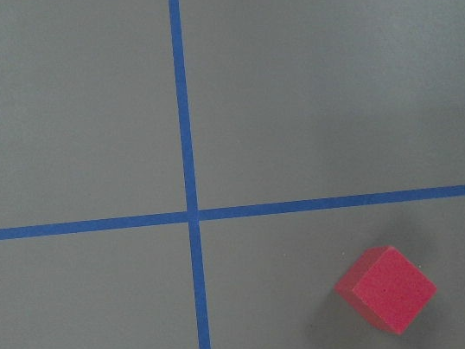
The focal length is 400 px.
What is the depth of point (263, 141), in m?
0.380
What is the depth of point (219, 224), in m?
0.370
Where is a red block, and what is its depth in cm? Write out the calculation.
Position in the image: (386, 289)
Edges: (356, 261), (415, 315)
Apparent size = √((415 − 356)² + (315 − 261)²) = 80 px
Real size ≈ 6.4 cm
Distance = focal length × real size ÷ apparent size = 400 × 6.4 ÷ 80 = 32.0 cm
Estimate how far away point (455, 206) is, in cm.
37.5
